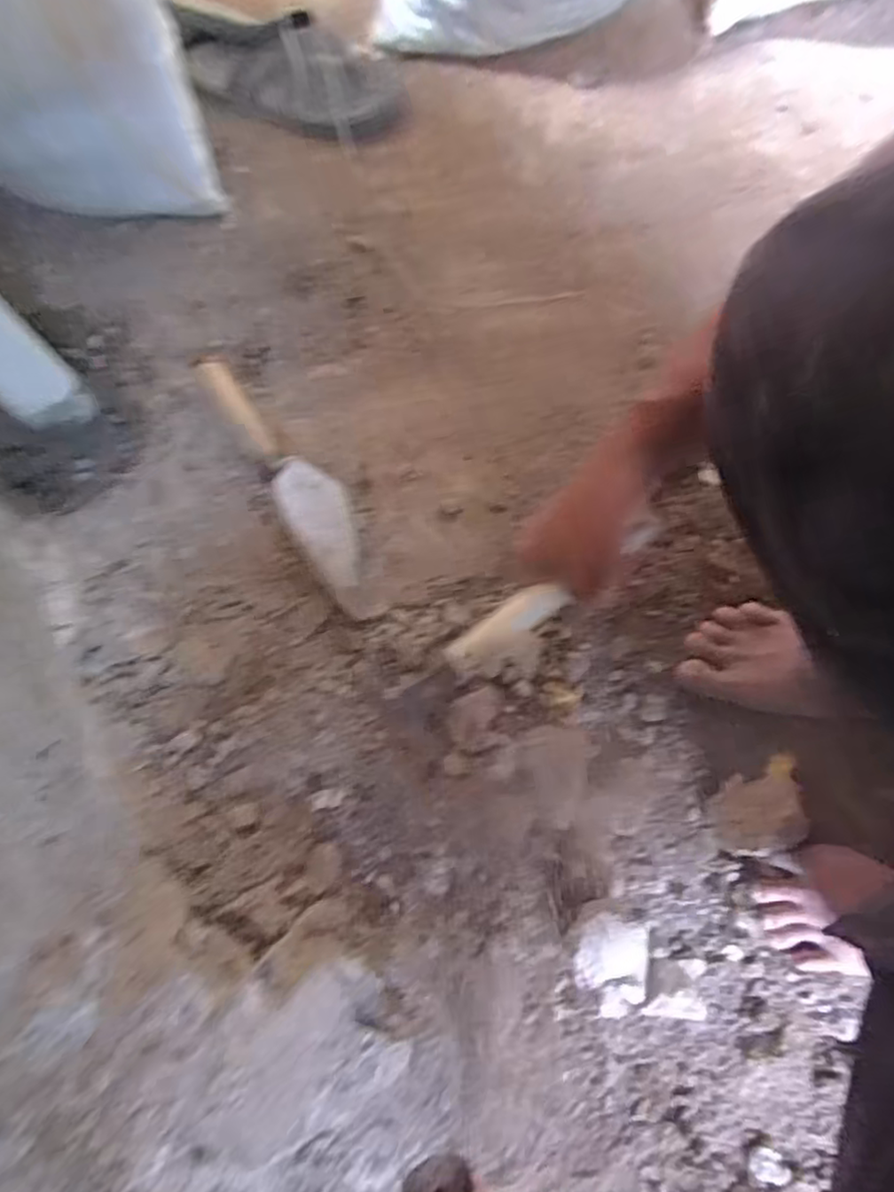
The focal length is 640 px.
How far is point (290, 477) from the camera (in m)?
0.60
